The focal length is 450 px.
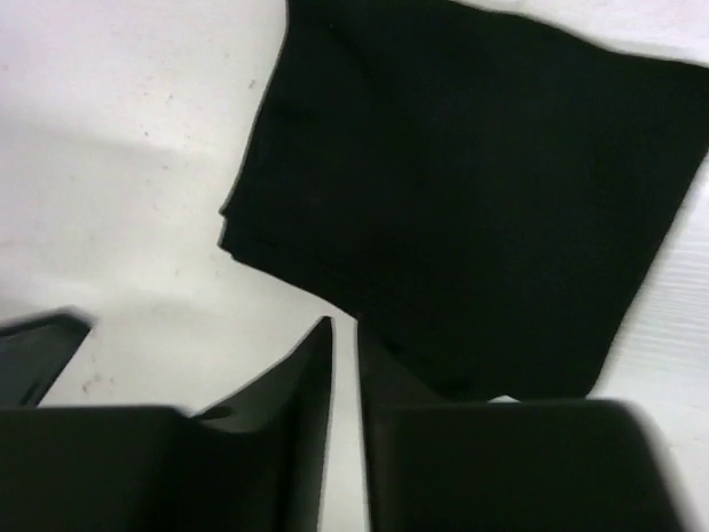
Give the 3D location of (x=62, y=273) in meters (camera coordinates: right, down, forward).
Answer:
(-0.214, 0.005, 0.329)

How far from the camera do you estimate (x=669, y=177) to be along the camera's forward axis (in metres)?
0.215

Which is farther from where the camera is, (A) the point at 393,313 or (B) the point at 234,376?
(B) the point at 234,376

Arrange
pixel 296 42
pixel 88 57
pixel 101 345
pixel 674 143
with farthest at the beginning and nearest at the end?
pixel 101 345, pixel 88 57, pixel 296 42, pixel 674 143

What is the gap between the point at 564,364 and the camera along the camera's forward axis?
23.4cm

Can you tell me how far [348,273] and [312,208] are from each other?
4.3 cm

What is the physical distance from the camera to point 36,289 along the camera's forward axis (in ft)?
1.111

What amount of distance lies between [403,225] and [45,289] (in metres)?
0.278

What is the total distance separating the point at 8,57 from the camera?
0.314 metres

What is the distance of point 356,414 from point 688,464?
181mm

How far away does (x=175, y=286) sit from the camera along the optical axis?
0.303 m

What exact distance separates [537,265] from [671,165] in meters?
0.078

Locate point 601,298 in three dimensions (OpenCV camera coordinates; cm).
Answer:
(12.6, 1.7, 22.6)

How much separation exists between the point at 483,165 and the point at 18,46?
0.325 meters

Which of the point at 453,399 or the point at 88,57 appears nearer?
the point at 453,399

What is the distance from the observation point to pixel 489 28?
226 mm

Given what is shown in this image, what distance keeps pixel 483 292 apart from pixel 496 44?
0.127 metres

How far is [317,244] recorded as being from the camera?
25.7 cm

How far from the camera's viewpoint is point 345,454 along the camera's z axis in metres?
0.287

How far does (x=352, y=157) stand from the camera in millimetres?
242

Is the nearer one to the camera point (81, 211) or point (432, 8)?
point (432, 8)

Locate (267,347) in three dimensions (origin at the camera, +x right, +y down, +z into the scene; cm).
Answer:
(-5.6, 5.3, 29.1)

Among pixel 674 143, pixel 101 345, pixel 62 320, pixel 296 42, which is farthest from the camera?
pixel 101 345
